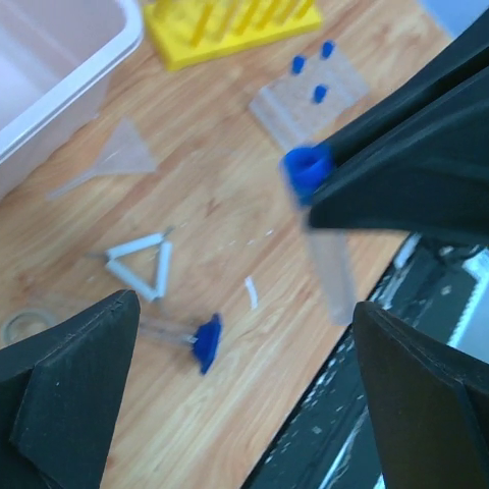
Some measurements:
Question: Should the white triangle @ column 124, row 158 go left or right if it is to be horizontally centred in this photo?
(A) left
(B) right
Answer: (B)

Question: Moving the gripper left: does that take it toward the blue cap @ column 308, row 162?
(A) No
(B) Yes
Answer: (A)

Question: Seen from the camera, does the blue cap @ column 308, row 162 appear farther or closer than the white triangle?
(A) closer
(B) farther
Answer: (A)

